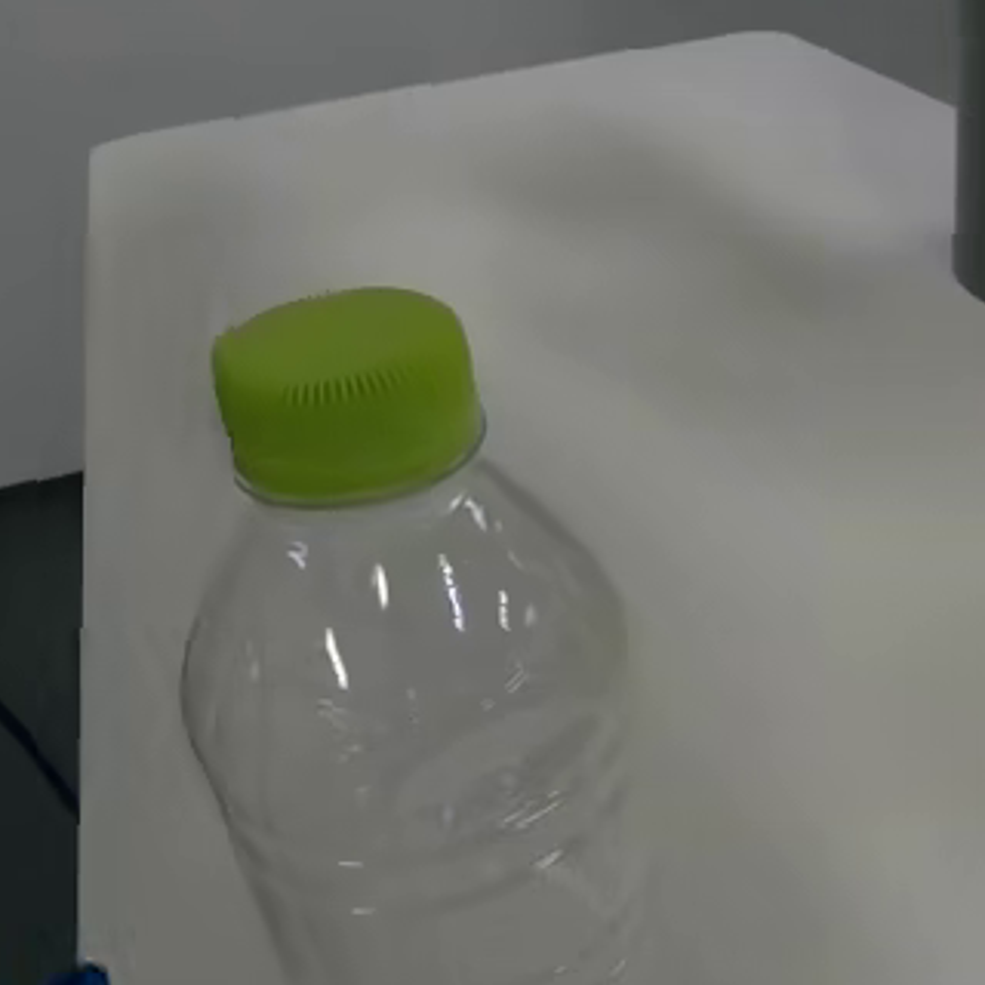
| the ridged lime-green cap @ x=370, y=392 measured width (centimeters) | 3.0 |
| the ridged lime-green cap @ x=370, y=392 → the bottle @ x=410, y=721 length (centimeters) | 4.0 |
